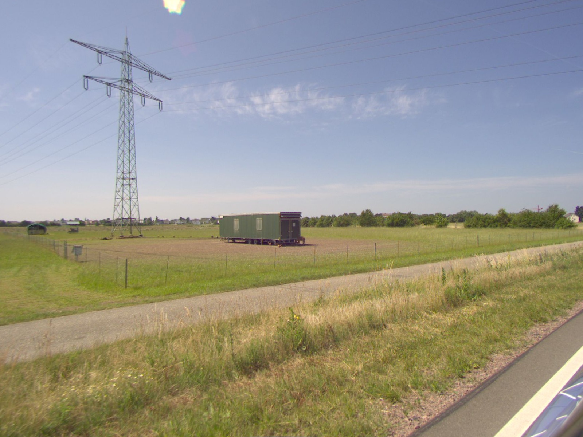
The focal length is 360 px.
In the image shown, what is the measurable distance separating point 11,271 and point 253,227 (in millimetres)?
25290

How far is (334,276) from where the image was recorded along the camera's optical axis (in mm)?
15471

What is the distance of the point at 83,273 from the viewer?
15.2 m

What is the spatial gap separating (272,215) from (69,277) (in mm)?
24227

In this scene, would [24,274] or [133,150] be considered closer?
[24,274]

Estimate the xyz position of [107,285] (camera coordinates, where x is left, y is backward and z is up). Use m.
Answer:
(6.79, -13.15, -2.39)

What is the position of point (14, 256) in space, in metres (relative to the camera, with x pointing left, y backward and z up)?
(18.03, -23.05, -2.37)

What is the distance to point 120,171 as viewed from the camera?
59.4 metres

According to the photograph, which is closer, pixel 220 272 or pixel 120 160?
pixel 220 272

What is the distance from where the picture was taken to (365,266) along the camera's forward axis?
1841 centimetres

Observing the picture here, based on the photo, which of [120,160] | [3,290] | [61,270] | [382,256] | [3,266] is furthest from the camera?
[120,160]

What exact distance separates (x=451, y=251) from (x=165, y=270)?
21048mm

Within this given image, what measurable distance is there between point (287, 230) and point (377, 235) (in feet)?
69.4

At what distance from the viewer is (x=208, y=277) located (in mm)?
14600

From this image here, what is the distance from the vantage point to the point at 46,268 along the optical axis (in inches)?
709

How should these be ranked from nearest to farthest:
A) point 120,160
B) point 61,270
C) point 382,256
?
point 61,270 → point 382,256 → point 120,160

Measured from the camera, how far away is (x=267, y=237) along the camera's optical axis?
38.6m

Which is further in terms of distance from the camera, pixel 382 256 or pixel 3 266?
pixel 382 256

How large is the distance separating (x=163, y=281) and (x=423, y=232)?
48585 mm

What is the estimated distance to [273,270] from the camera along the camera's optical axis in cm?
1689

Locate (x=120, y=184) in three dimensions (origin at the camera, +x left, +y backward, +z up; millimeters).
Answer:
(28533, -59372, 5531)

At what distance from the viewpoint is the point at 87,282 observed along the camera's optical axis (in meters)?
13.8

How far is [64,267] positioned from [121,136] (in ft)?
150
